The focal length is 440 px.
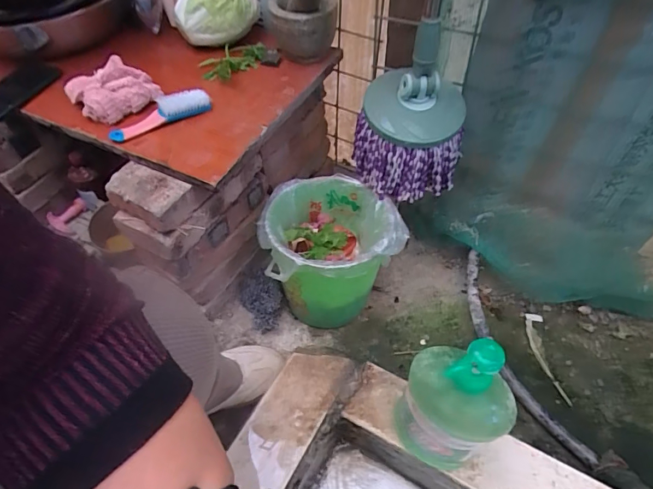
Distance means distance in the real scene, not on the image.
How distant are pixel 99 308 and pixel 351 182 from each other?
0.57 m

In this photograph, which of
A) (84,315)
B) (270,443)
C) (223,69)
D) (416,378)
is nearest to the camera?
(84,315)

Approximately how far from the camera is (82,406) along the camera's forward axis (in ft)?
0.69

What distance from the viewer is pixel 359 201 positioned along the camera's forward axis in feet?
2.55

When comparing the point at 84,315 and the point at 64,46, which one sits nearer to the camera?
the point at 84,315

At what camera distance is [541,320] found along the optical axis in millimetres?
845

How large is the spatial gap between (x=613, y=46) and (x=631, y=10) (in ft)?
0.16

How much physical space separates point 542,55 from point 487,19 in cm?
10.5

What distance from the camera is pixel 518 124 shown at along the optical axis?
73.5cm

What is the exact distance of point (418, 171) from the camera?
2.282 feet

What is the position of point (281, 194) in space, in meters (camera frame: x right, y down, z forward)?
(-0.075, -0.083, 0.729)

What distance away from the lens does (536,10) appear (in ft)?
1.90

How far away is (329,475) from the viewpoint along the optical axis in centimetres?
67.0

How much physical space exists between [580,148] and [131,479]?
0.77 m

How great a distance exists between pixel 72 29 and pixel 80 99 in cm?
31.6

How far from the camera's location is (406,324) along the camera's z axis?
83.5 cm

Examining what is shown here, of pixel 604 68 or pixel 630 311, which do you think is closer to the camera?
pixel 604 68

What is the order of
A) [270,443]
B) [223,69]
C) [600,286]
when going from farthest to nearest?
1. [600,286]
2. [223,69]
3. [270,443]

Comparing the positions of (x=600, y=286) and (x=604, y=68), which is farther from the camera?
(x=600, y=286)

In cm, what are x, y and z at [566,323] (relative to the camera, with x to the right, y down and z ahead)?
(46.2, 15.3, 84.3)

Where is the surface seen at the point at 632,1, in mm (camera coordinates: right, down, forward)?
(369, -293, 528)

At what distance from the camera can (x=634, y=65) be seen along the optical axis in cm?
59.0

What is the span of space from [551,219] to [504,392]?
46.0cm
